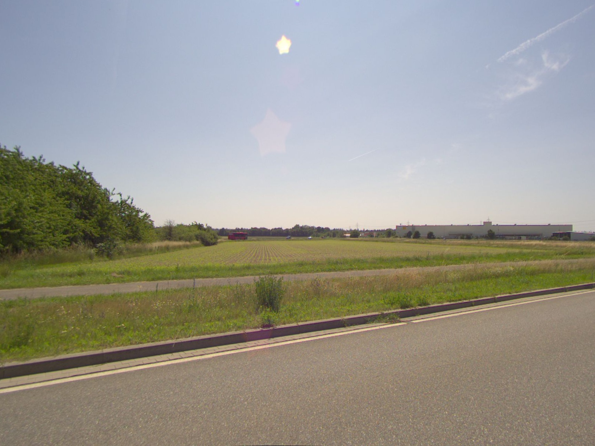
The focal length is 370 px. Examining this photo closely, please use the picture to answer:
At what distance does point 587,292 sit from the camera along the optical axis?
10.8 metres

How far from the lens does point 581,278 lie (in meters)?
13.0

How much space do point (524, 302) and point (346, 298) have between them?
4.47 metres

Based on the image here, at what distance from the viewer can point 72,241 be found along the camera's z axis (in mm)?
25559

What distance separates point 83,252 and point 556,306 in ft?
87.3

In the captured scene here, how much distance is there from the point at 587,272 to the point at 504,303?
9667 millimetres

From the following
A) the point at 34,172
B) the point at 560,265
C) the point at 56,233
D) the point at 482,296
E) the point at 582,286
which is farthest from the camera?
the point at 34,172

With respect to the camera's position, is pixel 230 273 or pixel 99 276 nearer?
pixel 99 276

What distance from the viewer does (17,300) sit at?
854 centimetres

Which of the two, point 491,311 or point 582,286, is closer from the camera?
point 491,311

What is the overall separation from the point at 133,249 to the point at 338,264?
2392 centimetres

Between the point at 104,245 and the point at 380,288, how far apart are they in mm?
25237

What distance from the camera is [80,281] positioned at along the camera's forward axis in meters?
12.0

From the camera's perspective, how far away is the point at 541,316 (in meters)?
7.43

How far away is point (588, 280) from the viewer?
12946 mm

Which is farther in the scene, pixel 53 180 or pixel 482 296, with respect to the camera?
pixel 53 180

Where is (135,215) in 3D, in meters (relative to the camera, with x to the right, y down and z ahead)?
(-18.11, -0.87, 39.92)

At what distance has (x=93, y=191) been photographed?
3011cm

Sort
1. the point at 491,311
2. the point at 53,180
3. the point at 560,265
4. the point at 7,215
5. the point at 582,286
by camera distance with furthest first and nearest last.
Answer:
1. the point at 53,180
2. the point at 7,215
3. the point at 560,265
4. the point at 582,286
5. the point at 491,311

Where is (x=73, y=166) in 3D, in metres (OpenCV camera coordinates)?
(-19.44, -4.72, 30.79)

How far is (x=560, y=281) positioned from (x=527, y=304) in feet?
14.9

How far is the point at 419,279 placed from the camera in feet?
37.3

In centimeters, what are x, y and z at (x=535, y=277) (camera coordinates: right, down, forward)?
(819, 182, 1306)
